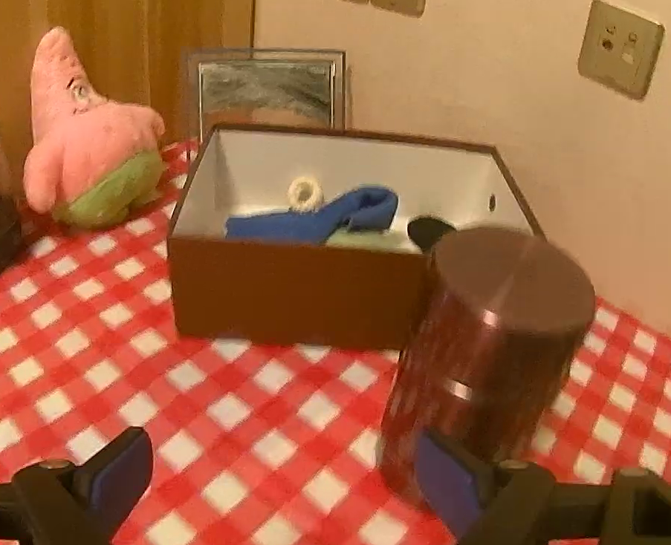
The depth at the brown open box at 300,297 is 0.476 m.
The depth at the pink starfish plush at 81,145 is 0.563 m.
The depth at pixel 544,49 is 0.571 m.
The depth at the dark brown canister at 486,353 is 0.290 m.
